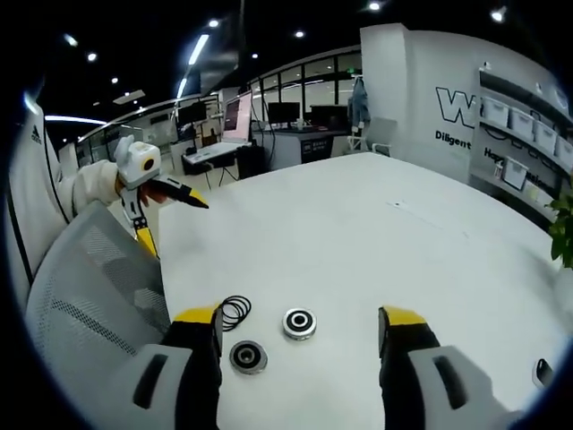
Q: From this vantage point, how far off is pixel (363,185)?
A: 59.9 cm
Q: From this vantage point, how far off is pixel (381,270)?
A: 28.6 cm
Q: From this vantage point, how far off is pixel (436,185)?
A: 62.0 cm
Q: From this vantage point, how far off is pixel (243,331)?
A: 20.8 cm
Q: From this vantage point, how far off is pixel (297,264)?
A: 31.3 cm
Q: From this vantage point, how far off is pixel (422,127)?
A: 183.1 cm
